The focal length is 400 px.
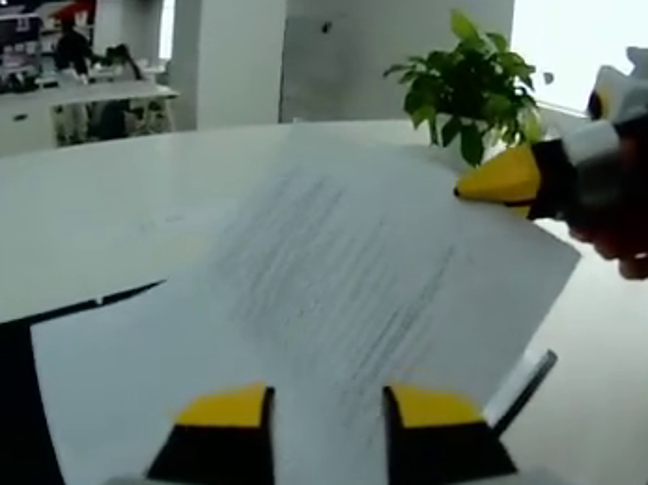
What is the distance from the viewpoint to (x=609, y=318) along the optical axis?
364mm

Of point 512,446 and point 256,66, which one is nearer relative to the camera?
point 512,446

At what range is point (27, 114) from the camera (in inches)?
64.50

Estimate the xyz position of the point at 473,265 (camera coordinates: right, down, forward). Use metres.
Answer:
(0.081, 0.014, 0.204)

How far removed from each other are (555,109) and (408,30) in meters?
1.337

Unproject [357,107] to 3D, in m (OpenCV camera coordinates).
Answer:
(0.289, -1.162, 3.235)

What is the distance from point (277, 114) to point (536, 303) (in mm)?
3173

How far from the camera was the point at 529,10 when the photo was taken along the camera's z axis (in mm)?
1991

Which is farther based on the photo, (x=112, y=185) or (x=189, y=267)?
(x=112, y=185)

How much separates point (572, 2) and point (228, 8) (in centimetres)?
238.0

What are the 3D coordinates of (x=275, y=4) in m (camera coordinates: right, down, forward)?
(-0.388, -1.839, 2.638)

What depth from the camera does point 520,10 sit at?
204.0 centimetres

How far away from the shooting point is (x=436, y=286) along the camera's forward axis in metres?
0.213

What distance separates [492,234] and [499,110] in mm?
640

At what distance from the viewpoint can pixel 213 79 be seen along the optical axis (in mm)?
2613

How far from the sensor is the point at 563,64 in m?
1.948

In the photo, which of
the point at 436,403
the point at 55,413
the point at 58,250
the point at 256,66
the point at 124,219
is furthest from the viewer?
the point at 256,66

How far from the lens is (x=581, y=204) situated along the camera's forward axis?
185 millimetres

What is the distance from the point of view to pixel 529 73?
78.0 cm

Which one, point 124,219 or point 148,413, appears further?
point 124,219

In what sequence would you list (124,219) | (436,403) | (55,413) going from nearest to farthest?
(436,403) < (55,413) < (124,219)

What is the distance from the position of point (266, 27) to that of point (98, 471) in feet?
10.164

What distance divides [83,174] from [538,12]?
264.2cm
